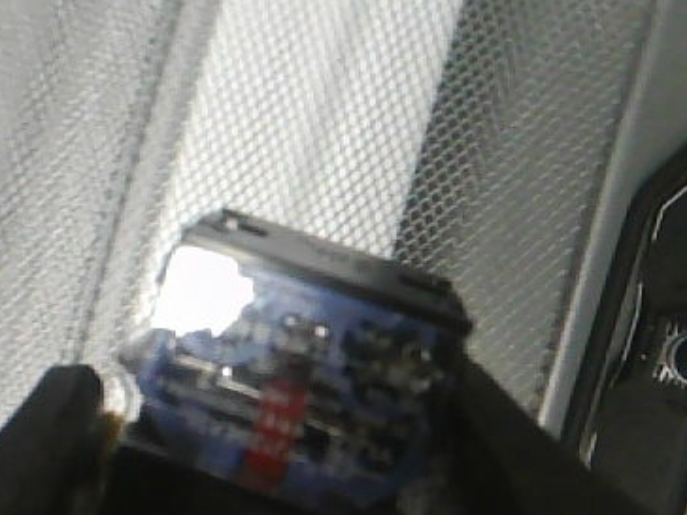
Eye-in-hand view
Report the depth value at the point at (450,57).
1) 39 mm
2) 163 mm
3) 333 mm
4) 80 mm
3) 333 mm
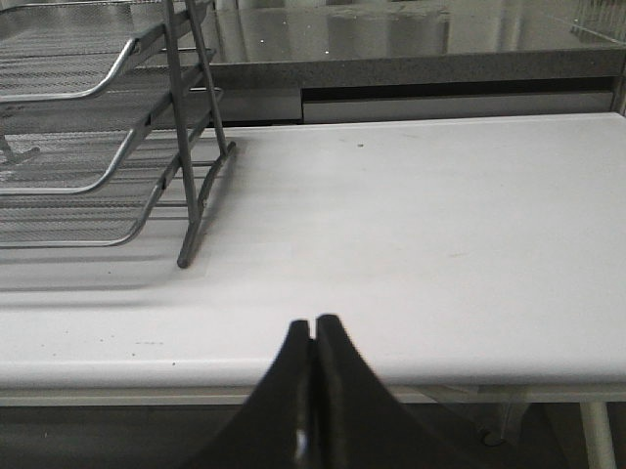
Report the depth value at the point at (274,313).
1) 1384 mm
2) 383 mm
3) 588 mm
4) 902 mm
2) 383 mm
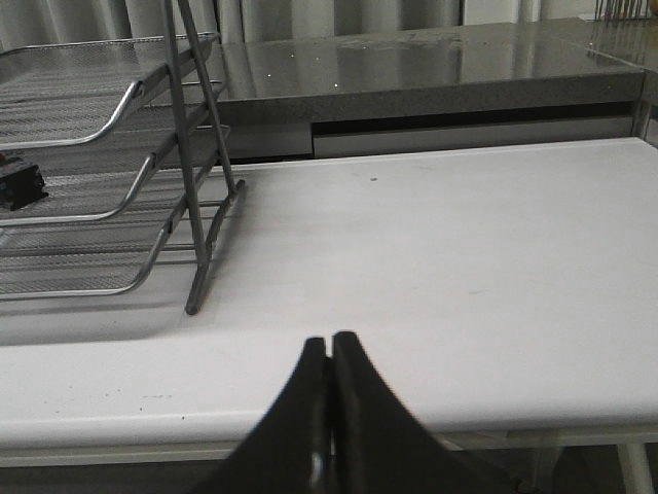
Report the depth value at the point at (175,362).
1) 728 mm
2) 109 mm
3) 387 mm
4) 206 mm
3) 387 mm
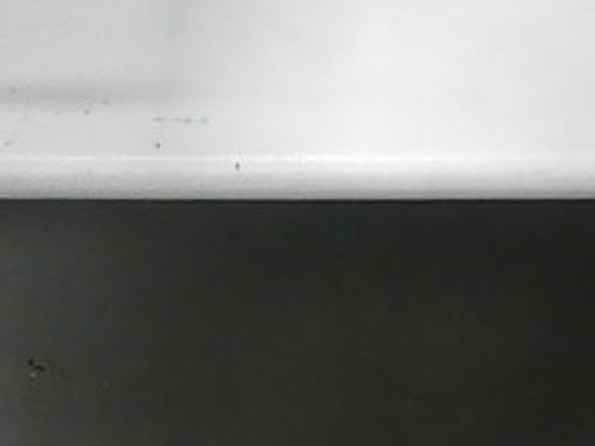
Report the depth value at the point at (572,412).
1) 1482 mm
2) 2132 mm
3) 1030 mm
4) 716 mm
3) 1030 mm
